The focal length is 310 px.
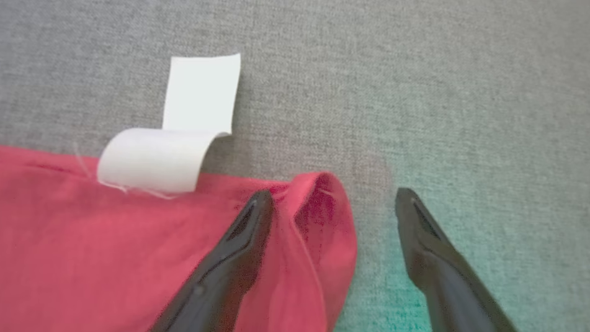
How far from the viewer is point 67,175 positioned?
9.3cm

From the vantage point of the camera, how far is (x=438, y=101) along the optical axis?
0.12 meters

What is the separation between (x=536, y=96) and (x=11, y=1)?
220mm

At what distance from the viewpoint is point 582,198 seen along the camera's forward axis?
0.385 feet

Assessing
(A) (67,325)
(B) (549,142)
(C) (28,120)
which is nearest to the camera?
(A) (67,325)

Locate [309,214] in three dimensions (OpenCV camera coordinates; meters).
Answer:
(0.005, 0.015, 0.097)

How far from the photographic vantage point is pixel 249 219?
0.286ft

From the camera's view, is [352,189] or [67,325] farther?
[352,189]

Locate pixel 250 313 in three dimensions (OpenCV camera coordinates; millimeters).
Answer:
(-13, 42, 87)

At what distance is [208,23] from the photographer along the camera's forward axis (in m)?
0.12

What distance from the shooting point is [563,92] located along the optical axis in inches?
5.33

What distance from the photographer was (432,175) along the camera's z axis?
112 millimetres

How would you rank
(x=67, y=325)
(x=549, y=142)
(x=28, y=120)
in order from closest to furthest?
(x=67, y=325), (x=28, y=120), (x=549, y=142)

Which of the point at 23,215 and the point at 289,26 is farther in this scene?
the point at 289,26

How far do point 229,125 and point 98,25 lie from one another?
0.06 m

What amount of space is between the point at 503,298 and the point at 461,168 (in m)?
0.05

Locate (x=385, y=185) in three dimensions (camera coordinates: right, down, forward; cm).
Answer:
(3.3, 0.7, 10.8)

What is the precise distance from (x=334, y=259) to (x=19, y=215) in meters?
0.09

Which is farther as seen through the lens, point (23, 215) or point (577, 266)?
point (577, 266)

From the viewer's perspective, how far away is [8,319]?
0.08m

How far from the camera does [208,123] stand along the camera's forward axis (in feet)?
0.35

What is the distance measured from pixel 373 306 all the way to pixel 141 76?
11.1 centimetres

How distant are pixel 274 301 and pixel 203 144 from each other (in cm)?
5.0
